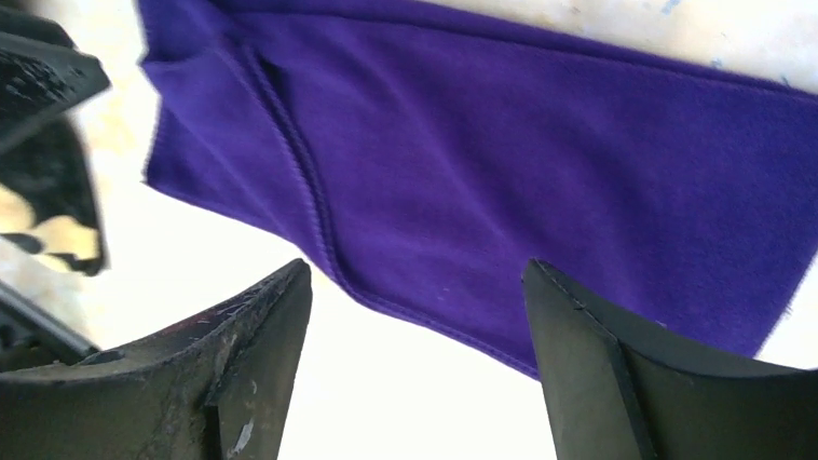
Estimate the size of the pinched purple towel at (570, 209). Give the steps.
Actual size ~ 33.4 cm
Opposite edges: (160, 117), (808, 263)
Size in the image = sqrt((808 - 160)**2 + (263 - 117)**2) = 664 px
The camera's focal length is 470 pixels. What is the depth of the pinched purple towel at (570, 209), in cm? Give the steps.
Depth = focal length * actual size / size in the image = 470 * 33.4 / 664 = 23.6 cm
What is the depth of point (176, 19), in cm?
25.4
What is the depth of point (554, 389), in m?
0.12
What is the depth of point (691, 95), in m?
0.17
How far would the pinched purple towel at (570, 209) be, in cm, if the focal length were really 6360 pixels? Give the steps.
Depth = focal length * actual size / size in the image = 6360 * 33.4 / 664 = 319.9 cm
